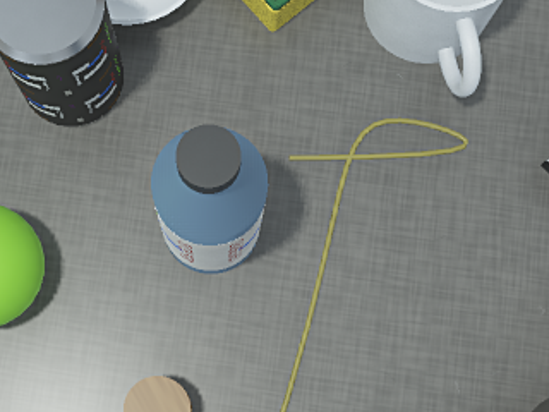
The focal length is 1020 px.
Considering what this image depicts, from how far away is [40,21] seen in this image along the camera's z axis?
52.3 cm

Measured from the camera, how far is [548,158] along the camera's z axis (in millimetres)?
636

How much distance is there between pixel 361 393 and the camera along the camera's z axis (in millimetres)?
612

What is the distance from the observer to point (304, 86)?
0.651 metres

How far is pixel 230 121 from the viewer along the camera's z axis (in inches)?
25.34

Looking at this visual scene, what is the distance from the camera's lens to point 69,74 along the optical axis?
0.545 metres

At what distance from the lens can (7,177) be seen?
628mm

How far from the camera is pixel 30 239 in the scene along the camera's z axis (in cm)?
57.2

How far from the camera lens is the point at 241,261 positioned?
61.7cm

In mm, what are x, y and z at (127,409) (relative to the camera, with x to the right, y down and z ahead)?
(-84, 116, 571)

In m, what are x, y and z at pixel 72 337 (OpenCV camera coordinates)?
(-0.123, 0.080, 0.610)
